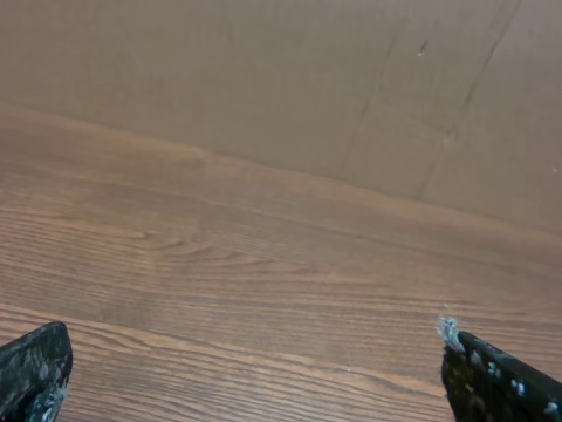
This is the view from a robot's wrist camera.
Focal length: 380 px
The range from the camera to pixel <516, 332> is 41.5 centimetres.
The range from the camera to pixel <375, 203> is 59.7 centimetres.
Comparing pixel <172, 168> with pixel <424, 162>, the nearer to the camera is pixel <172, 168>.
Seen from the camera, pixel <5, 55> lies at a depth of 53.4 centimetres.
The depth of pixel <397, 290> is 42.2 centimetres.
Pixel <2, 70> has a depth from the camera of 54.3 centimetres.
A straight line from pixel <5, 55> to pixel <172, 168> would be 30.5 centimetres long.
